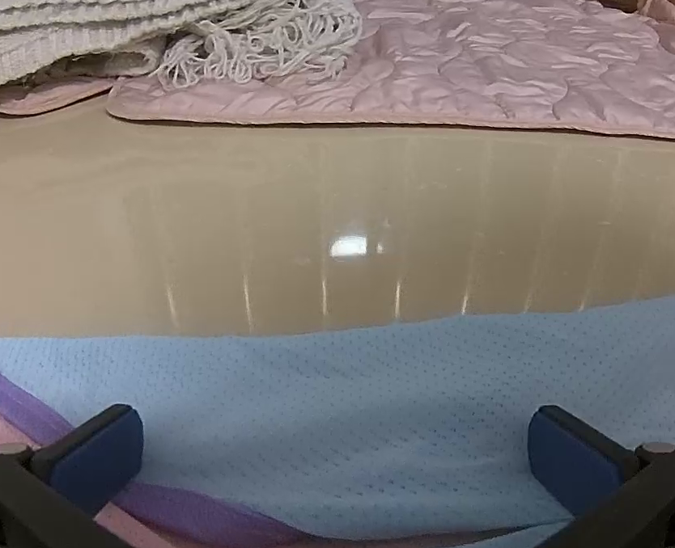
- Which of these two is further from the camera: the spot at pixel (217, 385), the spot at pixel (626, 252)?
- the spot at pixel (626, 252)
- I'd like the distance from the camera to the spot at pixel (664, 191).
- 10.9 inches
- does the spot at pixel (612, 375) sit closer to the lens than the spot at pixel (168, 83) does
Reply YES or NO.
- YES
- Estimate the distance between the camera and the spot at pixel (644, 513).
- 2.9 inches
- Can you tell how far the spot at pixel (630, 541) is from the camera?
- 2.6 inches
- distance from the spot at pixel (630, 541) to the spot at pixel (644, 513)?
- 0.3 inches
